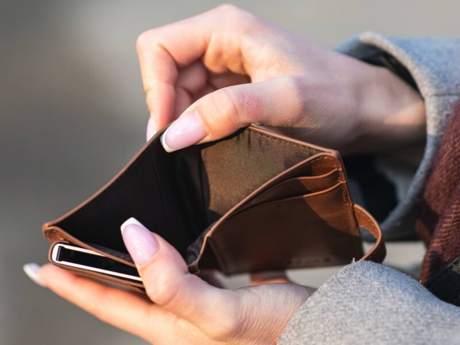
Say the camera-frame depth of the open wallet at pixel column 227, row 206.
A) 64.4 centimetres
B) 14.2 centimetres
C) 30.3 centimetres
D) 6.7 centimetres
C) 30.3 centimetres
